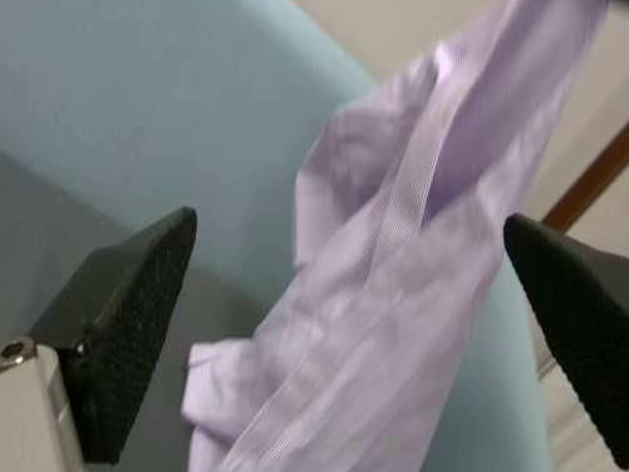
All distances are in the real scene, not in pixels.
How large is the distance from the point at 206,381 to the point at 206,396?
1.5 cm

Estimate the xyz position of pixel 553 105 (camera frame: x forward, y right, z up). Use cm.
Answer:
(31.2, 18.7, 7.6)

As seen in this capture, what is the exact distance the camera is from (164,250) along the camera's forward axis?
0.106 m

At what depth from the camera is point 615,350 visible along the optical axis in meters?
0.089

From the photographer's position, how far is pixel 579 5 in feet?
0.985

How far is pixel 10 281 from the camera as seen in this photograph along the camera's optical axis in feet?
1.569

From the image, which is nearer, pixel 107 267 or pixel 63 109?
pixel 107 267

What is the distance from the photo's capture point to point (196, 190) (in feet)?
2.288

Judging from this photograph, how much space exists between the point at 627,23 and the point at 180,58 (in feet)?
2.810

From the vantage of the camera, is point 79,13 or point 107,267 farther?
point 79,13

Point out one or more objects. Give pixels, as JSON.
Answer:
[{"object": "hanging shirt", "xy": [421, 289]}]

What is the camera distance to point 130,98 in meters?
0.620

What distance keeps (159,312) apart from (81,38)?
1.972 feet

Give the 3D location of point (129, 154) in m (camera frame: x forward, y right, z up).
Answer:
(0.655, -0.300, 0.099)

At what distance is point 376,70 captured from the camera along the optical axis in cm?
78.7

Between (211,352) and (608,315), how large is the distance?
497mm

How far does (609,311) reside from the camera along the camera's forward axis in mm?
90
